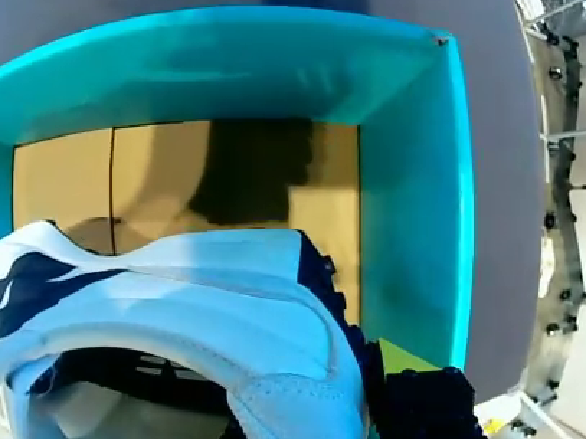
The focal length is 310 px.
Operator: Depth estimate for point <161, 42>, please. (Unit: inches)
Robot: 4.3 inches.
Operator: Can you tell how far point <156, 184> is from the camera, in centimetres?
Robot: 23.1 centimetres.
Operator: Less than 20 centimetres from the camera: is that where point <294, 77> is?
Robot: Yep.
